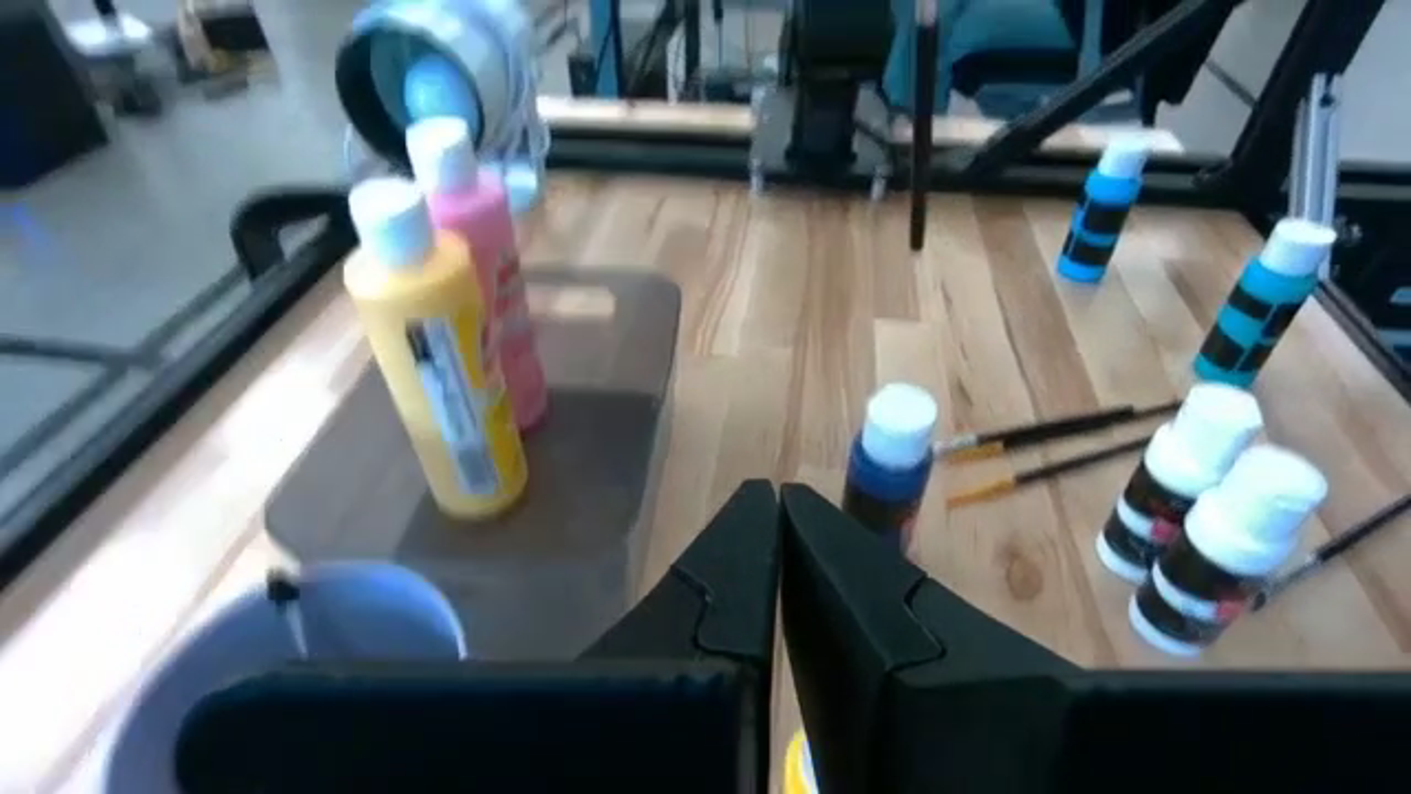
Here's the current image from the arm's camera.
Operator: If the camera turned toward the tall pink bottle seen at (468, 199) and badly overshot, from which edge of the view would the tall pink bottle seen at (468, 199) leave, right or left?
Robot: Right.
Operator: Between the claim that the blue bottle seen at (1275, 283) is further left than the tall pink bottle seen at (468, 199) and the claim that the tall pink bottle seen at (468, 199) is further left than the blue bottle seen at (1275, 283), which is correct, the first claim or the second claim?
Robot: The second claim.
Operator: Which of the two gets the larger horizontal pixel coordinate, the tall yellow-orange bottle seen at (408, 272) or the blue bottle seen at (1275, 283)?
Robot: The blue bottle.
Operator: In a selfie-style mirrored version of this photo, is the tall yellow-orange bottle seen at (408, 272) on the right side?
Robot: Yes.
